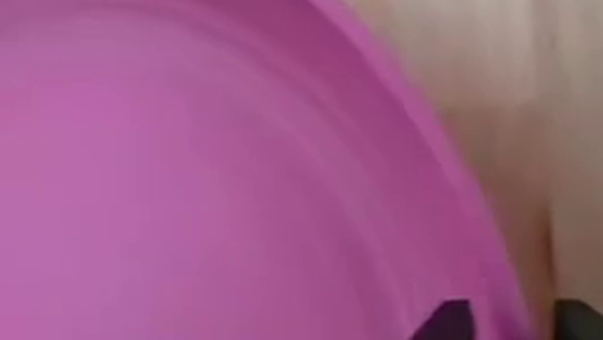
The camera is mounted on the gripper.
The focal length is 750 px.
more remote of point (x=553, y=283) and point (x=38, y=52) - point (x=38, y=52)
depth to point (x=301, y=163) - 14.4 centimetres
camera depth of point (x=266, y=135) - 14.6 centimetres
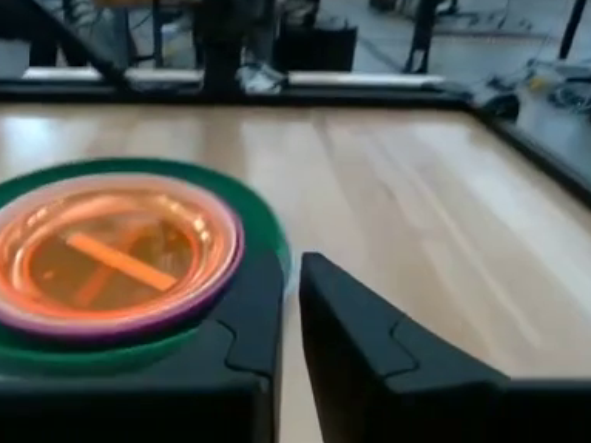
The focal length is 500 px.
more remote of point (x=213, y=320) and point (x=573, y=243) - point (x=573, y=243)
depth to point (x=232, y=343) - 6.8 centimetres
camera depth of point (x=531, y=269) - 42.4 centimetres
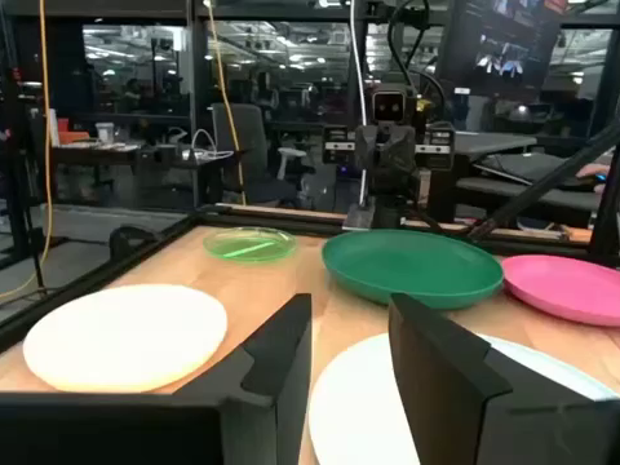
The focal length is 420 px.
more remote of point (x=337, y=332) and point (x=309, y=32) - point (x=309, y=32)
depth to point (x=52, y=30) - 332.8 centimetres
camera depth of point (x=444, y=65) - 100.2 centimetres
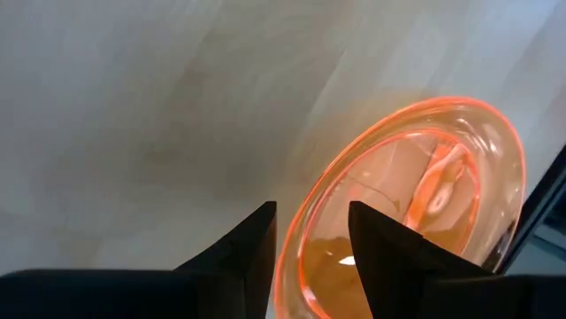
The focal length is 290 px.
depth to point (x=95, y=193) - 9.4 centimetres
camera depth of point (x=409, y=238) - 7.4 centimetres
